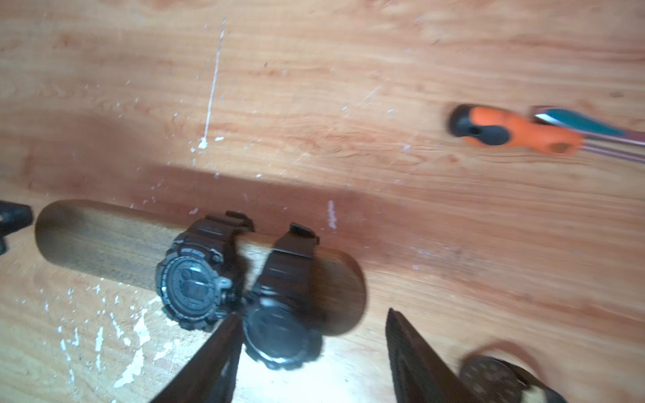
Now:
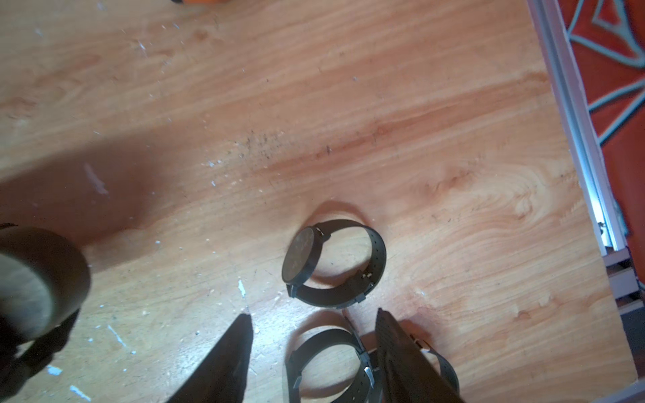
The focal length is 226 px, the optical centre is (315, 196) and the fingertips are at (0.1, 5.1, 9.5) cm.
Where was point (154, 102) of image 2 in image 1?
[398, 186]
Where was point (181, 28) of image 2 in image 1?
[440, 148]
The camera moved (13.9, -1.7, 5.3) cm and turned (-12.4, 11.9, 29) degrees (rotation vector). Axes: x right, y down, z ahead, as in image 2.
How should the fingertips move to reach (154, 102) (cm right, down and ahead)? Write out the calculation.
In image 1: (398, 186)
Lens distortion: small
With the camera's turn undone = (398, 186) rotated by (12.4, -11.9, -29) degrees = (325, 111)
Shift in x = 325 − 154 = 171 px
Pixels from centre = 325 − 315 = 10 px
Depth = (focal length × move right − pixels from centre × move ahead) ÷ shift = (226 × 13.9 − 10 × 5.3) ÷ 171 = (3141.4 − 53) ÷ 171 = 3088.4 ÷ 171 = 18.1 cm
Right of the camera ≈ -12.9 cm
Down from the camera ≈ -7.0 cm
From the fingertips = (right, down, depth) − fingertips = (-12.9, -7.0, 18.1) − (0.1, 5.1, 9.5) = (-13.0, -12.1, 8.6) cm
If I closed now, would that point be between the fingertips? no
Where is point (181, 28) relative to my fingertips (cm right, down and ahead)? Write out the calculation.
In image 1: (440, 148)
Lens distortion: small
With the camera's turn undone = (440, 148) rotated by (12.4, -11.9, -29) degrees = (344, 55)
Shift in x = 344 − 181 = 163 px
Pixels from centre = 344 − 315 = 29 px
Depth = (focal length × move right − pixels from centre × move ahead) ÷ shift = (226 × 13.9 − 29 × 5.3) ÷ 163 = (3141.4 − 153.7) ÷ 163 = 2987.7 ÷ 163 = 18.3 cm
Right of the camera ≈ -10.9 cm
Down from the camera ≈ -12.8 cm
From the fingertips = (right, down, depth) − fingertips = (-10.9, -12.8, 18.3) − (0.1, 5.1, 9.5) = (-11.0, -17.9, 8.8) cm
If I closed now, would that point be between the fingertips? no
